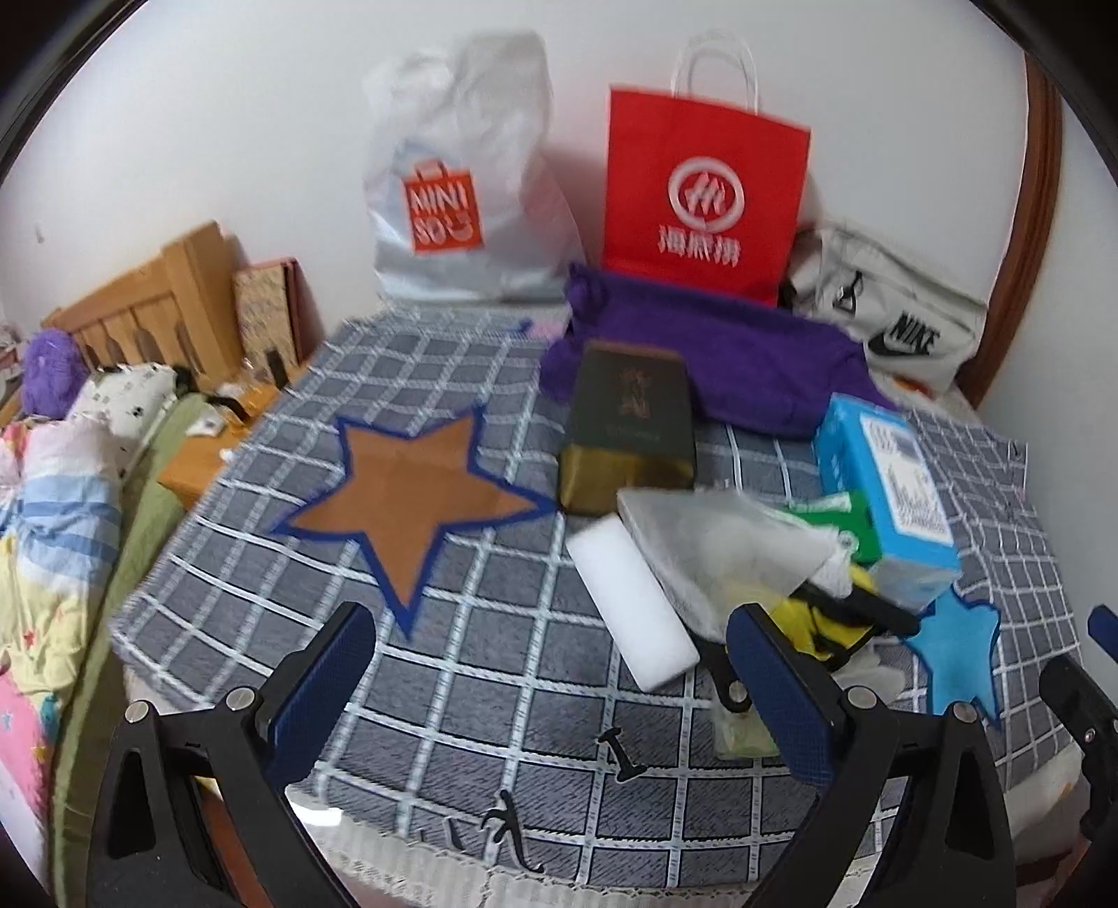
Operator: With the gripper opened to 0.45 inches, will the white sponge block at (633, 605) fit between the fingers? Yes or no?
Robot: No
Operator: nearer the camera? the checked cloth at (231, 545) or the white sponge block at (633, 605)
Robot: The white sponge block
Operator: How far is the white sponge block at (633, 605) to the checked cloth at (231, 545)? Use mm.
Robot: Approximately 268 millimetres
